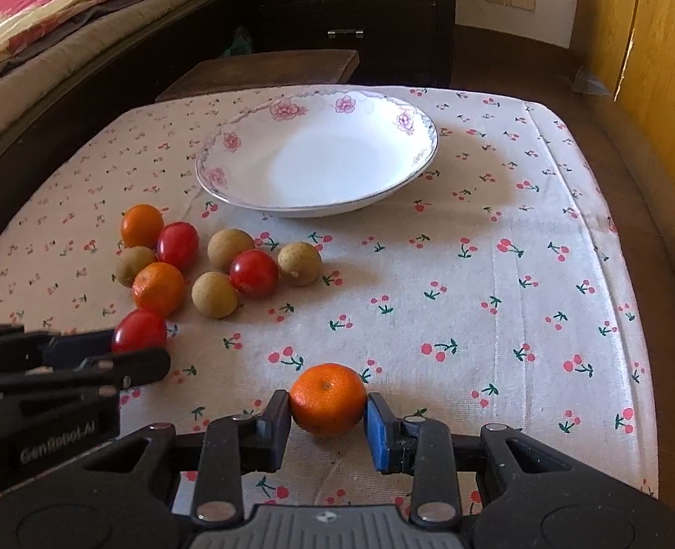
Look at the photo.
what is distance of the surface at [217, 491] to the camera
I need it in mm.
about 58 mm
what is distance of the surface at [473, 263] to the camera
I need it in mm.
about 223 mm
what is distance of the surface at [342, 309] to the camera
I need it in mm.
about 210 mm
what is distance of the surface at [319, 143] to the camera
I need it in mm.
about 318 mm
